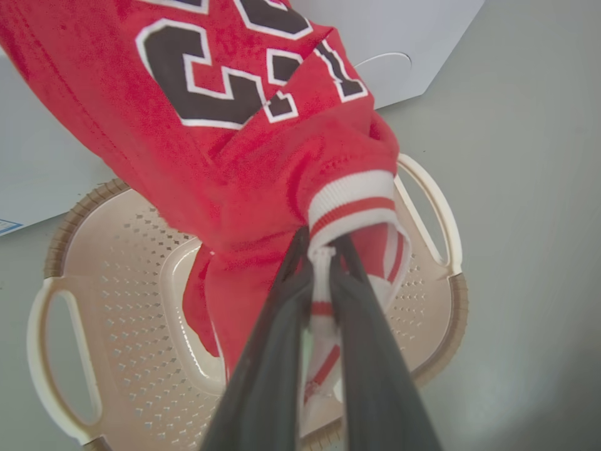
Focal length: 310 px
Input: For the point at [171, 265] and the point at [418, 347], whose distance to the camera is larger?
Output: the point at [171, 265]
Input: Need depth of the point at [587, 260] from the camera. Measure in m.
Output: 0.393m
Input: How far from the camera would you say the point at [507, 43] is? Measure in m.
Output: 0.479m
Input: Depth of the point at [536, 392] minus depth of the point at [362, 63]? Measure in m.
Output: 0.067m
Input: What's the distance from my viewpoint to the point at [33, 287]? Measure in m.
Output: 0.398m
